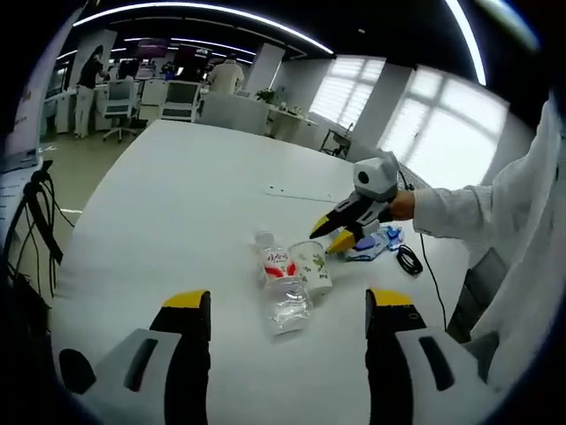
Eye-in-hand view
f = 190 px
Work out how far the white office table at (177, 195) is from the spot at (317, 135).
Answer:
3.763m
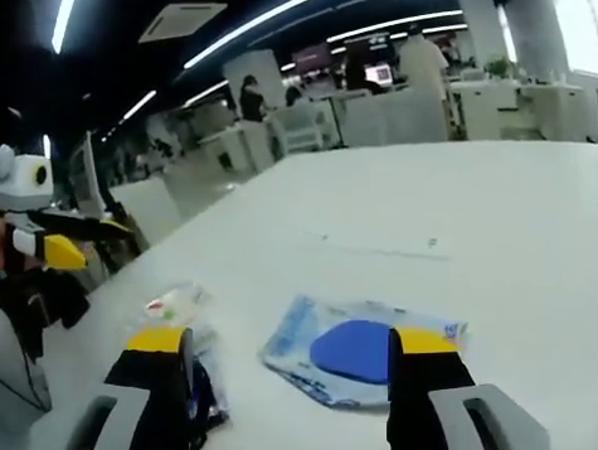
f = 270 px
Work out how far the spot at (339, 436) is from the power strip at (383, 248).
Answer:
0.297m
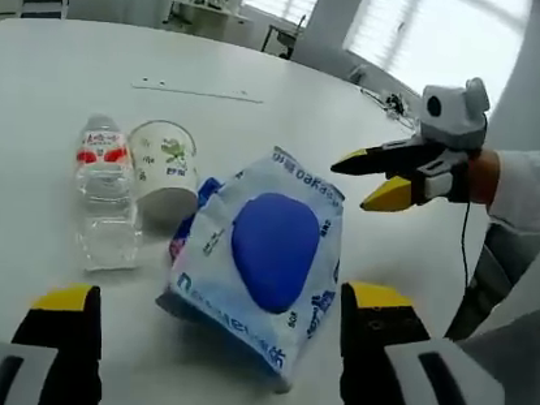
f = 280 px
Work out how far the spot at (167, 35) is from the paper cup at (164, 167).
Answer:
0.831m
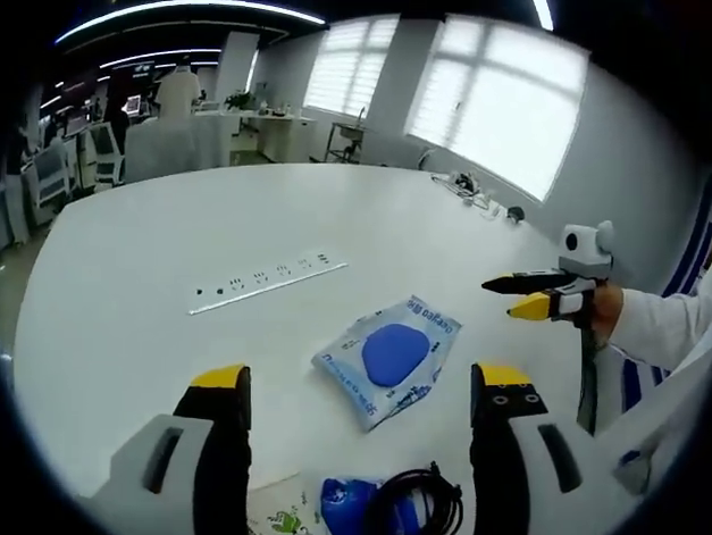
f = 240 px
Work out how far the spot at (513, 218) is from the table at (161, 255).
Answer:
1.681m
